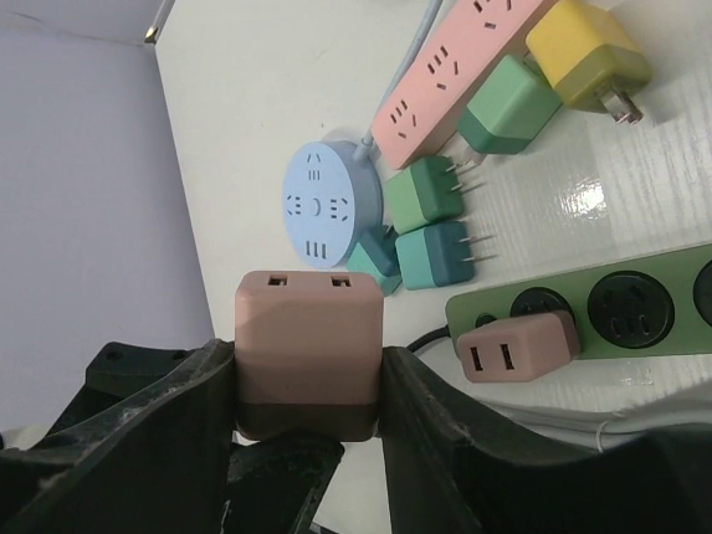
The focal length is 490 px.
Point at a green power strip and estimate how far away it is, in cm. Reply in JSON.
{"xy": [648, 304], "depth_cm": 21.5}
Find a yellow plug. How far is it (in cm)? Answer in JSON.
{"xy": [595, 67], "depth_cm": 20.7}
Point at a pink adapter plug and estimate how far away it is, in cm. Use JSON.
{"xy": [308, 325], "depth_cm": 12.8}
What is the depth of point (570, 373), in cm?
28.2
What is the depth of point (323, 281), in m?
0.14
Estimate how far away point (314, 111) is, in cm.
44.2
